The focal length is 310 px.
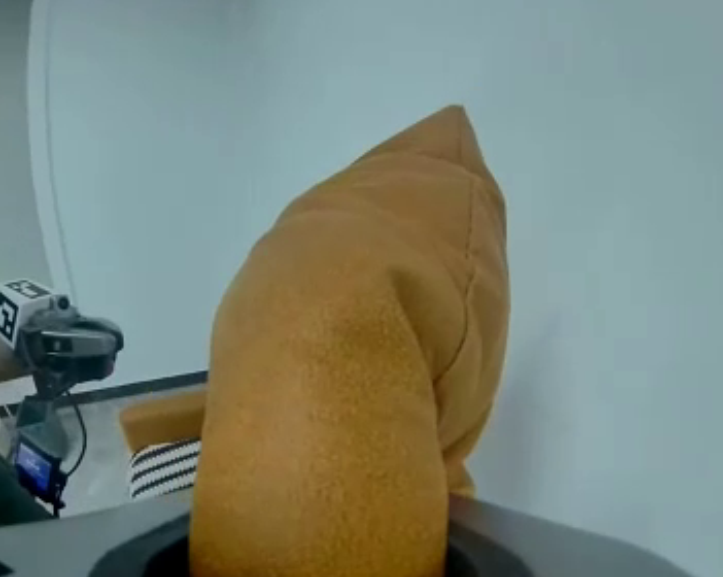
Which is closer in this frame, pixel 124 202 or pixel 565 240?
pixel 565 240

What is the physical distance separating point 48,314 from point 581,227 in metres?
0.634

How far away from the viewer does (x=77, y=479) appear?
85.9 cm

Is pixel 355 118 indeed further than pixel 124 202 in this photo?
No

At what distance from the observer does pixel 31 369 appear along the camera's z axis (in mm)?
252

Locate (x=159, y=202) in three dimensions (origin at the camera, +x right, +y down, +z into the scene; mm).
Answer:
(-908, -419, 1247)

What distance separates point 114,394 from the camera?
135.4 cm

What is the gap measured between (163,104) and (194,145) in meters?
0.234

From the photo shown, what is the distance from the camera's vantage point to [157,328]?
1.398 metres

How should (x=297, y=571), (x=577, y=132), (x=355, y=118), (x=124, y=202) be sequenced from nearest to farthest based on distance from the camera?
(x=297, y=571)
(x=577, y=132)
(x=355, y=118)
(x=124, y=202)

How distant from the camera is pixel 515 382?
0.382m

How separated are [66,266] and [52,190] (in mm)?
359

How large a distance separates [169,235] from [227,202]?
1.043 feet

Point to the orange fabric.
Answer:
(338,429)

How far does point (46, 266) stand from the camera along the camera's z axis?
102.9 centimetres

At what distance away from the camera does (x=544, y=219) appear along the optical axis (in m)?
0.342

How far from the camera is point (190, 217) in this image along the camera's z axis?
52.63 inches

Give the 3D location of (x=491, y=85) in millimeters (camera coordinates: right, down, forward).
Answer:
(172, -266, 370)
